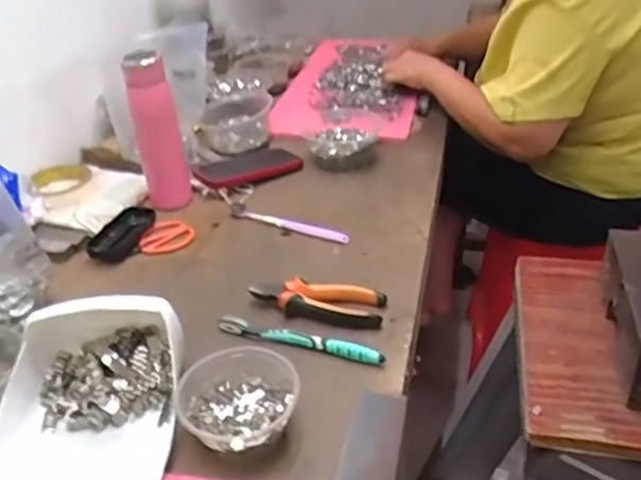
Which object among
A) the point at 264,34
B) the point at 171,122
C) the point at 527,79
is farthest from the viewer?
the point at 264,34

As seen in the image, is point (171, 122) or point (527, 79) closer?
point (171, 122)

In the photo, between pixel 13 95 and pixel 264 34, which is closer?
pixel 13 95

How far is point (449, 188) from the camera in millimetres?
1323

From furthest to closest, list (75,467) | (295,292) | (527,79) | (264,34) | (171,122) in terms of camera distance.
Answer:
(264,34) → (527,79) → (171,122) → (295,292) → (75,467)

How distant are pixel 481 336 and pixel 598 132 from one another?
580 mm

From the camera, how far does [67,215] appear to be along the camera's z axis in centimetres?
88.1

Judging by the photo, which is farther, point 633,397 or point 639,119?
point 639,119

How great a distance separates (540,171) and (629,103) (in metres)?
0.187

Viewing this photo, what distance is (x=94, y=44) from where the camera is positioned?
1.133 meters

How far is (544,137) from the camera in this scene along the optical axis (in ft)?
3.562

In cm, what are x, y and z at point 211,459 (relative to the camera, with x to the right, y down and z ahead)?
(-9.3, 18.7, 54.1)

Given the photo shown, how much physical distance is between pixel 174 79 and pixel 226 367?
0.603 meters

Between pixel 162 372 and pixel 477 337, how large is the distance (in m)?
1.055

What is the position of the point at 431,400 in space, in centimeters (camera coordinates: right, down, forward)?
(27.2, 39.5, 155.2)

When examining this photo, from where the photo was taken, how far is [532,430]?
1.989 ft

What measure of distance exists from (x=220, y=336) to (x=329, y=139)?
1.429 feet

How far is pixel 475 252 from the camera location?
1.841 meters

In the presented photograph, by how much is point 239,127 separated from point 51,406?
0.597 meters

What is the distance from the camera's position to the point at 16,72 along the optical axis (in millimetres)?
957

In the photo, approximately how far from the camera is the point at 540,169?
3.881 ft

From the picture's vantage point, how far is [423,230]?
82.0cm

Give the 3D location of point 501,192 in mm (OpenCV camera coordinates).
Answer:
(364, -95, 1271)
